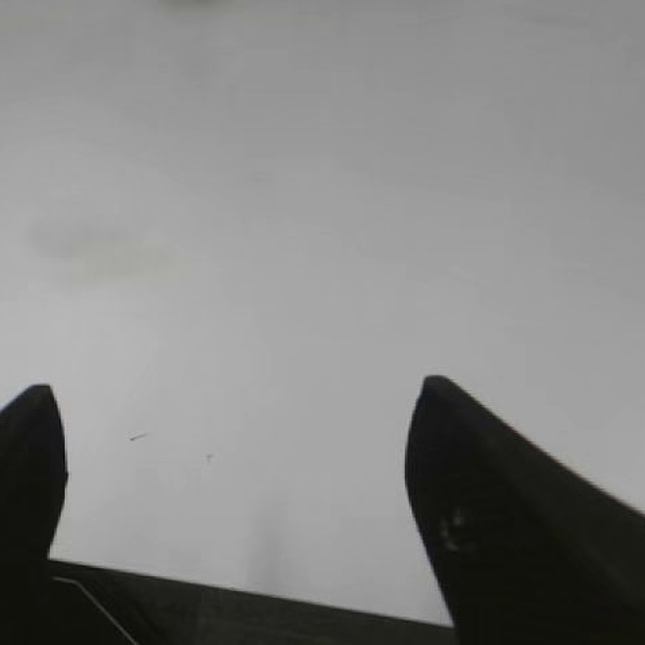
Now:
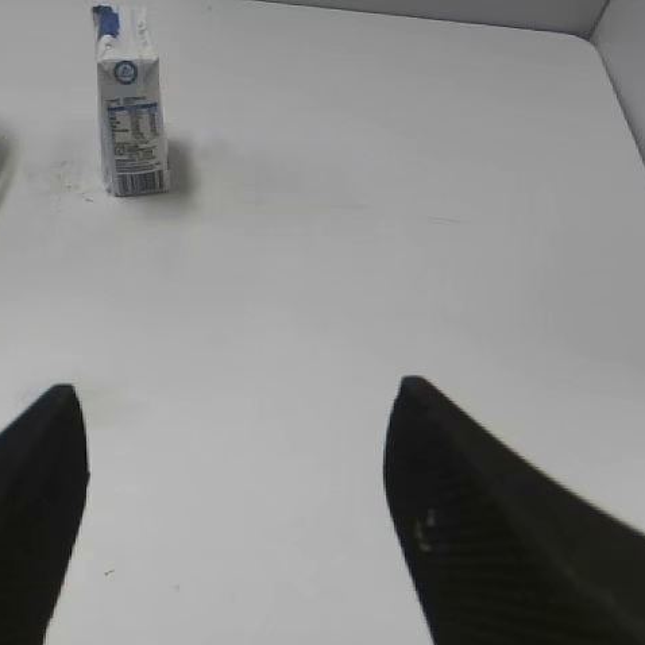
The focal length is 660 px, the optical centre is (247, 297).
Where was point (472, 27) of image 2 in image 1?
out of view
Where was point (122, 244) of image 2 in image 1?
[136, 44]
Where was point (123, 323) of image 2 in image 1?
[141, 148]
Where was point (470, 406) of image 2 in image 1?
[546, 262]
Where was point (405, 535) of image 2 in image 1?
on the gripper
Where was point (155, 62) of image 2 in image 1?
out of view
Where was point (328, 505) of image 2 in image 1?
[372, 372]
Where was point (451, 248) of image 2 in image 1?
[545, 57]
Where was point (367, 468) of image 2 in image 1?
[419, 332]
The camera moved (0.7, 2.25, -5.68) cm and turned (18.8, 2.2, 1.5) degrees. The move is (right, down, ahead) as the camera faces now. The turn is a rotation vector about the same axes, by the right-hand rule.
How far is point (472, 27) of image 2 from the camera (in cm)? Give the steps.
Same point in image 1: out of view, so can't triangulate
Depth ≈ 61.7 cm
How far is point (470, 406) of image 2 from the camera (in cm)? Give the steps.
Same point in image 1: (546, 262)
Lens distortion: small
Without the rotation = (546, 262) rotated by (-18.8, -2.2, -1.5) degrees = (528, 474)
Shift in y = 474 - 406 = 68 px
Pixels from centre = 474 - 297 = 177 px
Depth = (focal length × move down - pixels from centre × move ahead) / shift = (660 × 2.25 - 177 × (-5.68)) / 68 = (1485 - (-1005.36)) / 68 = 2490.36 / 68 = 36.6 cm
